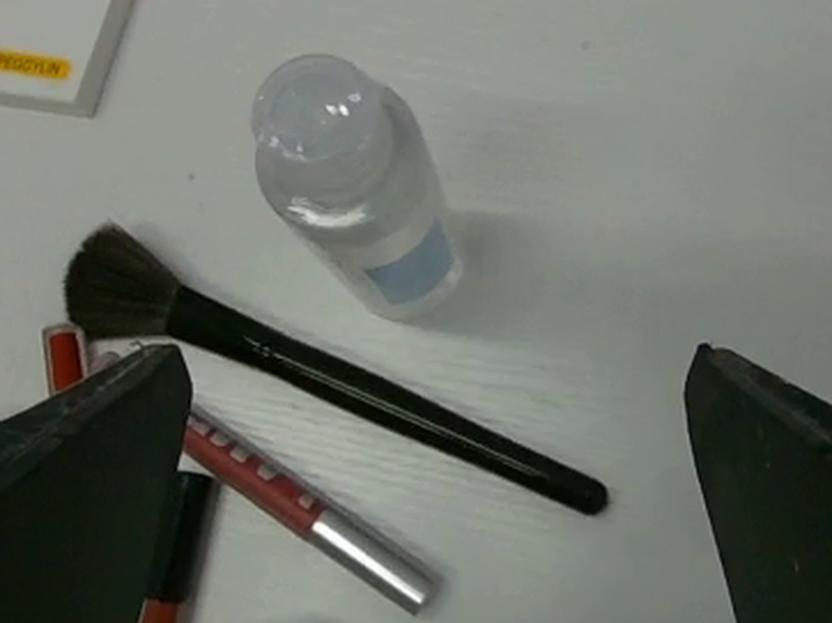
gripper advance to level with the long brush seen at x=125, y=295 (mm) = 101
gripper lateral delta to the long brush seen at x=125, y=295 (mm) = left 103
